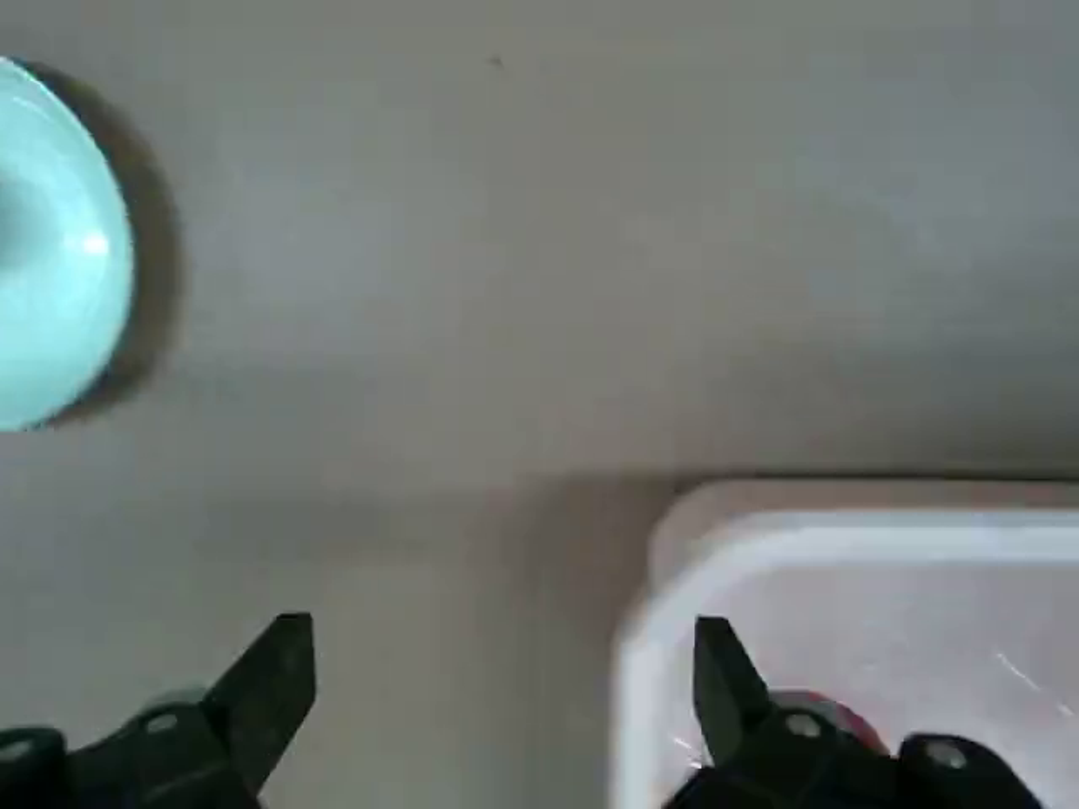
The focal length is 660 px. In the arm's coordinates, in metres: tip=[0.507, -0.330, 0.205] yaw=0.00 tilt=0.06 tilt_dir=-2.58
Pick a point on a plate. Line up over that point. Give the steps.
Plate: pixel (64, 228)
Spot straight below the gripper: (552, 447)
Offset right in the image ≈ -0.260 m
Offset up in the image ≈ 0.121 m
Image right, in the arm's axes = (cos(yaw), sin(yaw)) = (cos(0.00), sin(0.00)) = (1.000, 0.000)
Image up, in the arm's axes = (-sin(yaw), cos(yaw)) = (0.000, 1.000)
Move = offset right · image right + offset up · image up = -0.260 · (1.000, 0.000) + 0.121 · (0.000, 1.000) = (-0.260, 0.121) m
Target = tip + move = (0.507, -0.330) + (-0.260, 0.121) = (0.247, -0.209) m
Length of the move = √((-0.260)² + 0.121²) = 0.287 m
Lined up to begin with (within 0.02 m)? 0.287 ≥ 0.02, so no
